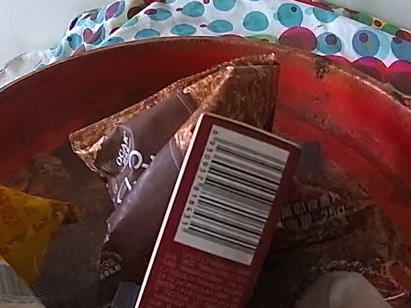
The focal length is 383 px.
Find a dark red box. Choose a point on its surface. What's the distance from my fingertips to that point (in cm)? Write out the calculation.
Where the fingertips would meet: pixel (186, 290), depth ~ 13.1 cm
Dark red box: pixel (219, 235), depth ~ 9.8 cm
Ahead = object depth - fingertip depth = 9.8 - 13.1 = -3.3 cm
Right of the fingertips ~ 0.8 cm
Down from the fingertips ~ -2.3 cm
Straight-line distance = sqrt(ahead**2 + right**2 + down**2) = sqrt((-3.3)**2 + 0.8**2 + (-2.3)**2) = 4.1 cm
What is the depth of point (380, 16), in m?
0.34
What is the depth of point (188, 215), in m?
0.10
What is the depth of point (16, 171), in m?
0.22
